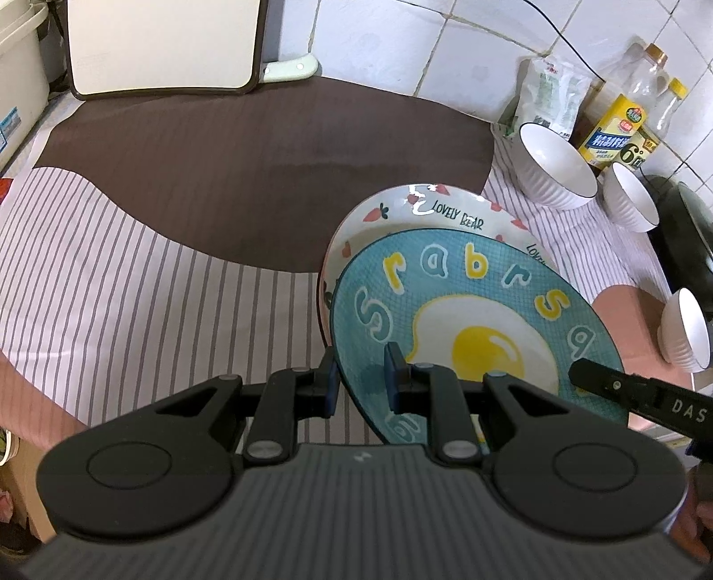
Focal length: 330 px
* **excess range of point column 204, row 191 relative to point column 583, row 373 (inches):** 3
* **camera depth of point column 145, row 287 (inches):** 8
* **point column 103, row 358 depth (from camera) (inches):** 7
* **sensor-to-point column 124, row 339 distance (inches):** 7
